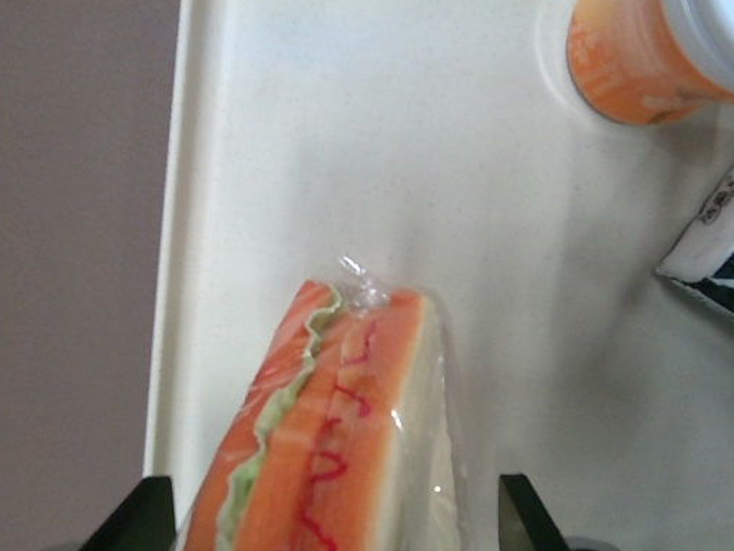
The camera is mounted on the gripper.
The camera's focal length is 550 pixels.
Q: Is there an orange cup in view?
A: Yes, there is an orange cup near the top right corner.
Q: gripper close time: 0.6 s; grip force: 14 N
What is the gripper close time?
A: The gripper close time is 0.6 s.
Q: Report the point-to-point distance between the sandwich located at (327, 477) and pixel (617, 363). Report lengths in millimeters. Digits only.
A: 118
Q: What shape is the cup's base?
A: The base of the cup is round.
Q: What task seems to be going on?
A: Picking up a wrapped sandwich
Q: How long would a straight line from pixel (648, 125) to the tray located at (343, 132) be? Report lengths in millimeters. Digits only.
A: 98
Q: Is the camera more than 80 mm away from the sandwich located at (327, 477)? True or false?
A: true
